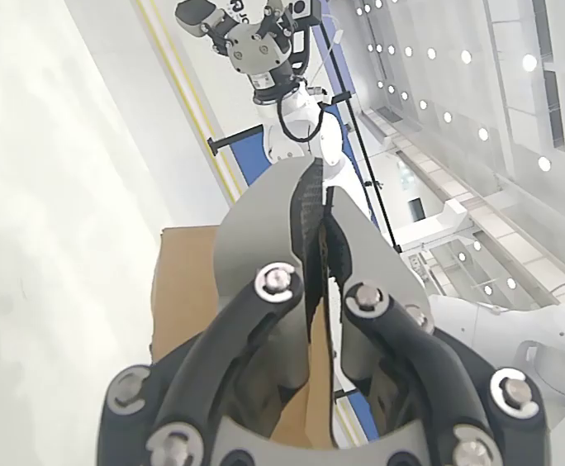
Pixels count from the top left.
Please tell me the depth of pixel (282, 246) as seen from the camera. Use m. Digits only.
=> 0.102
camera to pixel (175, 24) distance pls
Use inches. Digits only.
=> 112.4
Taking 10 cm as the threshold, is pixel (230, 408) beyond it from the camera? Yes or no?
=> No.
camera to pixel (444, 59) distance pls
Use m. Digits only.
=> 6.558
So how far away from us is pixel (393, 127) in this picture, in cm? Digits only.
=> 809.1
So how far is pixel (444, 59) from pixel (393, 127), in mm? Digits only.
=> 1841
